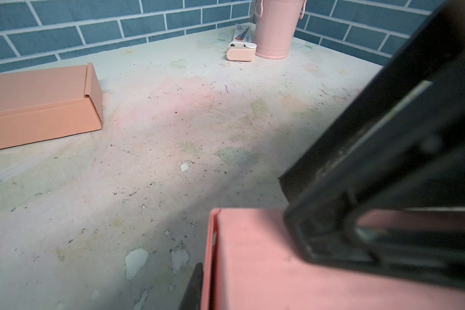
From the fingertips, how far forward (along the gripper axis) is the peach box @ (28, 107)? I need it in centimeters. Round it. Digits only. 15
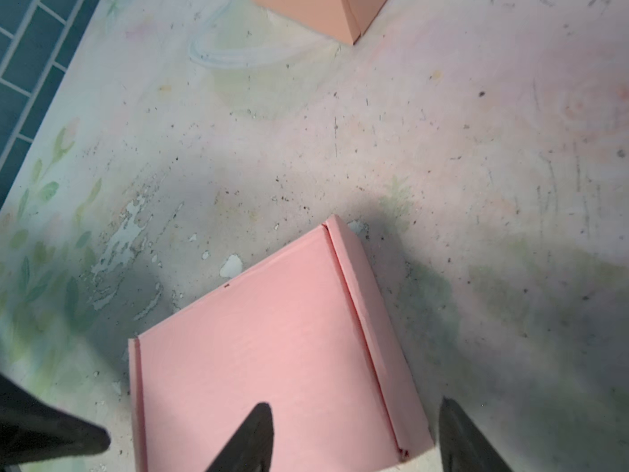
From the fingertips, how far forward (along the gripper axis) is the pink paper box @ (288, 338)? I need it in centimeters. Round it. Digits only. 5
